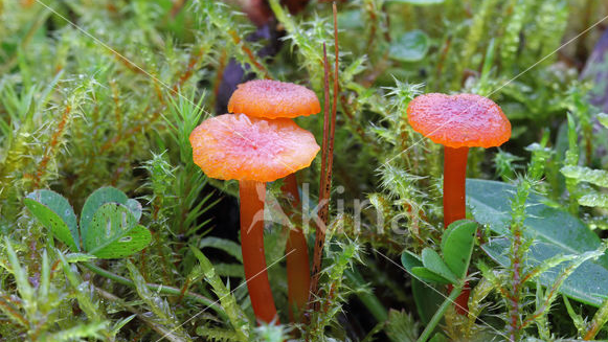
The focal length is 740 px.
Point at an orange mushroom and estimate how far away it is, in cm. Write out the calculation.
Position in the image: (274, 109)
Edges: (268, 80), (297, 318)
Span in pixels = √((297 - 268)² + (318 - 80)²) = 240 px
Real span ≈ 3.4 cm
Distance from the camera = focal length · real span / span in pixels = 740 · 3.4 / 240 = 10.5 cm
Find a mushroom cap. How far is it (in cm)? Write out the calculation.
Position in the image: (251, 147)
Edges: (190, 144), (318, 150)
Span in pixels = √((318 - 190)² + (150 - 144)²) = 128 px
Real span ≈ 1.6 cm
Distance from the camera = focal length · real span / span in pixels = 740 · 1.6 / 128 = 9.2 cm
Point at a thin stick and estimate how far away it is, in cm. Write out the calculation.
Position in the image: (331, 138)
Edges: (324, 312), (335, 4)
Span in pixels = √((335 - 324)² + (312 - 4)²) = 308 px
Real span ≈ 4.3 cm
Distance from the camera = focal length · real span / span in pixels = 740 · 4.3 / 308 = 10.3 cm
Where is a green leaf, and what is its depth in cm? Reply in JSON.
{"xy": [552, 244], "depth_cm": 11.0}
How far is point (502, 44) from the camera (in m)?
0.15
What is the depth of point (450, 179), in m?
0.10
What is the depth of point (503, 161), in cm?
11.9
